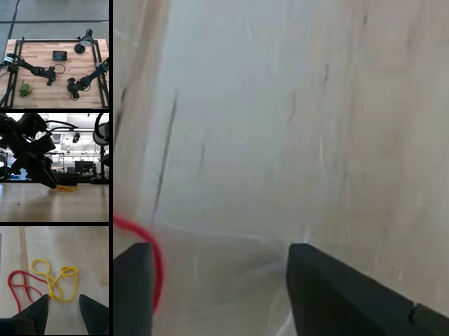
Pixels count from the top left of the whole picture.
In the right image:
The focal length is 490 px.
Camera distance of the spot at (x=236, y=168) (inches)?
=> 4.5 inches
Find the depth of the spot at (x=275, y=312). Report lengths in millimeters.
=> 111 millimeters
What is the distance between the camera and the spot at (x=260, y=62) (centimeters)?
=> 11.8 centimeters
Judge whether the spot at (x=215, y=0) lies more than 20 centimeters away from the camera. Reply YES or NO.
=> NO
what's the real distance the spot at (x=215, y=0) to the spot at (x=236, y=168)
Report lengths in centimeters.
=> 4.1 centimeters
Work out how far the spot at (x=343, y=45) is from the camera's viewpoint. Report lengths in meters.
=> 0.120 meters
